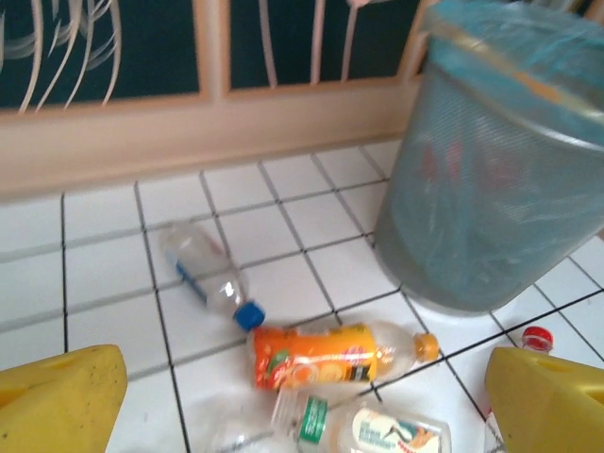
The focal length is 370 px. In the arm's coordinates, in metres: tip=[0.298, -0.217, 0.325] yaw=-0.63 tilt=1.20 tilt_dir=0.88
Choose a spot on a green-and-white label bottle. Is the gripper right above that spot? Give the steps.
Green-and-white label bottle: at (377, 429)
Where the gripper would land: below the picture
Error right in the picture ≈ 0.109 m
Error up in the picture ≈ 0.051 m
Picture right, in the arm's axes = (cos(yaw), sin(yaw)) = (cos(-0.63), sin(-0.63)) = (0.808, -0.589)
Picture up, in the arm's axes = (-sin(yaw), cos(yaw)) = (0.589, 0.808)
Move = error right · picture right + error up · picture up = 0.109 · (0.808, -0.589) + 0.051 · (0.589, 0.808) = (0.118, -0.023) m
Target = tip + move = (0.298, -0.217) + (0.118, -0.023) = (0.416, -0.240) m
Length of the move = √(0.118² + (-0.023)²) = 0.120 m
Lined up (within 0.02 m)? 0.120 ≥ 0.02, so no
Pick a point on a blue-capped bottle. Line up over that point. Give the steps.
Blue-capped bottle: at (208, 274)
Where the gripper would land: below the picture
Error right in the picture ≈ -0.068 m
Error up in the picture ≈ 0.215 m
Picture right, in the arm's axes = (cos(yaw), sin(yaw)) = (cos(-0.63), sin(-0.63)) = (0.808, -0.589)
Picture up, in the arm's axes = (-sin(yaw), cos(yaw)) = (0.589, 0.808)
Move = error right · picture right + error up · picture up = -0.068 · (0.808, -0.589) + 0.215 · (0.589, 0.808) = (0.072, 0.214) m
Target = tip + move = (0.298, -0.217) + (0.072, 0.214) = (0.370, -0.003) m
Length of the move = √(0.072² + 0.214²) = 0.226 m
Lined up before moving (within 0.02 m)? 0.226 ≥ 0.02, so no
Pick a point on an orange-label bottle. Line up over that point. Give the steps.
Orange-label bottle: at (326, 357)
Where the gripper would land: below the picture
Error right in the picture ≈ 0.064 m
Error up in the picture ≈ 0.115 m
Picture right, in the arm's axes = (cos(yaw), sin(yaw)) = (cos(-0.63), sin(-0.63)) = (0.808, -0.589)
Picture up, in the arm's axes = (-sin(yaw), cos(yaw)) = (0.589, 0.808)
Move = error right · picture right + error up · picture up = 0.064 · (0.808, -0.589) + 0.115 · (0.589, 0.808) = (0.119, 0.055) m
Target = tip + move = (0.298, -0.217) + (0.119, 0.055) = (0.417, -0.162) m
Length of the move = √(0.119² + 0.055²) = 0.131 m
Lined up before moving (within 0.02 m)? 0.131 ≥ 0.02, so no
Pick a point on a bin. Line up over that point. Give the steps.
Bin: at (491, 198)
Where the gripper would land: below the picture
Error right in the picture ≈ 0.191 m
Error up in the picture ≈ 0.210 m
Picture right, in the arm's axes = (cos(yaw), sin(yaw)) = (cos(-0.63), sin(-0.63)) = (0.808, -0.589)
Picture up, in the arm's axes = (-sin(yaw), cos(yaw)) = (0.589, 0.808)
Move = error right · picture right + error up · picture up = 0.191 · (0.808, -0.589) + 0.210 · (0.589, 0.808) = (0.278, 0.057) m
Target = tip + move = (0.298, -0.217) + (0.278, 0.057) = (0.576, -0.160) m
Length of the move = √(0.278² + 0.057²) = 0.284 m
Lined up before moving (within 0.02 m)? 0.284 ≥ 0.02, so no
